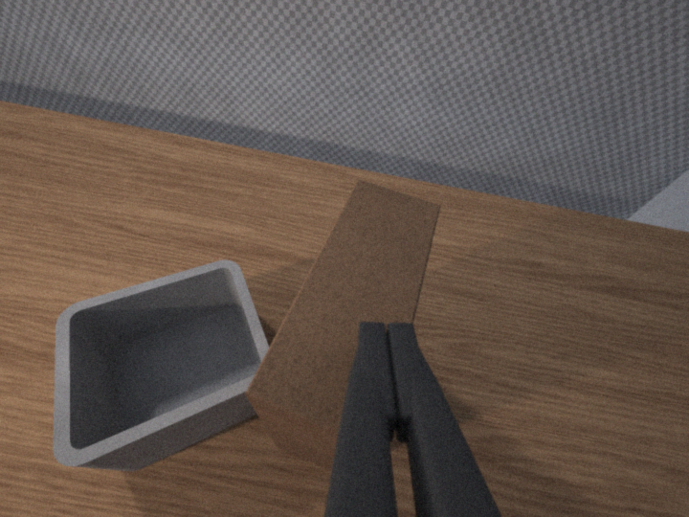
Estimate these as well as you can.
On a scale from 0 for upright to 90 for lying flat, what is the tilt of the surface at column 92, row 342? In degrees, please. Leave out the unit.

0

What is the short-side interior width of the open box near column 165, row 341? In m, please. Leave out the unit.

0.081

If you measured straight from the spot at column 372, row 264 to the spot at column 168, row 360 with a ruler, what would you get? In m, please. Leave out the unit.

0.196

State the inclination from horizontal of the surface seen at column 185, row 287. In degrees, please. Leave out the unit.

90

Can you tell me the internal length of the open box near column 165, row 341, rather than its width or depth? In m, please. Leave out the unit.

0.095

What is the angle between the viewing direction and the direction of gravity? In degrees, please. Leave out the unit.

37

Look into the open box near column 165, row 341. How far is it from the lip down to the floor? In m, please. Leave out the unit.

0.057

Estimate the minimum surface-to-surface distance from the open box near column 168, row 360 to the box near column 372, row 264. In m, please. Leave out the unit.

0.014

